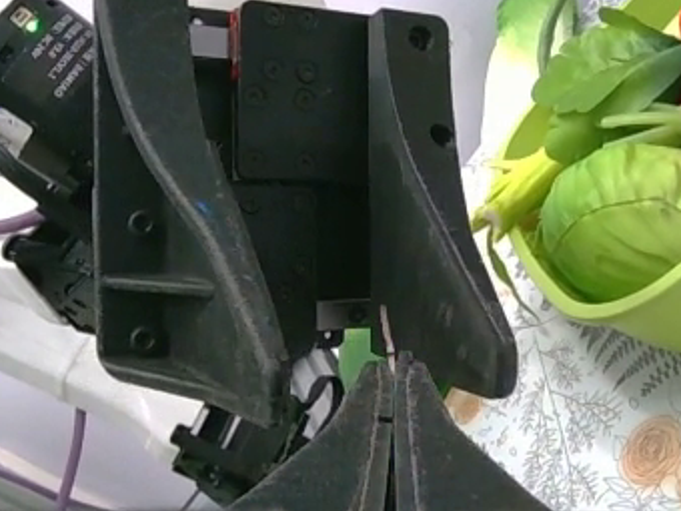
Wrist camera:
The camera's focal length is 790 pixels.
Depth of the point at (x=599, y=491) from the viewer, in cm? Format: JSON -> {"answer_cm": 39.8}
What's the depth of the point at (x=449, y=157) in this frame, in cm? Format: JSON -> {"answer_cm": 20.7}
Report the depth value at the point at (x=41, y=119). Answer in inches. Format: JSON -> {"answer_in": 10.6}
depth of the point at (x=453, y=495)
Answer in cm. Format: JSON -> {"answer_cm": 8.4}
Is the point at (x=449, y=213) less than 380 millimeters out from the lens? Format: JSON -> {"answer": true}
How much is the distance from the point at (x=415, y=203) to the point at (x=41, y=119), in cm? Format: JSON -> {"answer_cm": 14.2}
